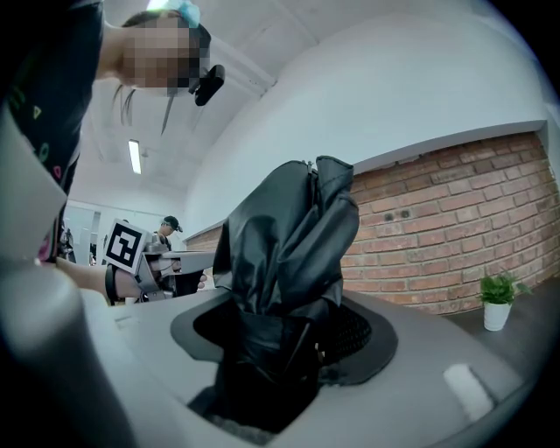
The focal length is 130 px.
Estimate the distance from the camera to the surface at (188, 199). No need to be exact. 3.0 metres
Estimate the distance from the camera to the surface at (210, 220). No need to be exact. 1.5 metres
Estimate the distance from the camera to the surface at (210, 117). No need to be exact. 1.6 metres
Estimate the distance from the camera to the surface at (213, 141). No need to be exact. 2.1 metres
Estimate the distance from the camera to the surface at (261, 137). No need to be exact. 1.0 metres
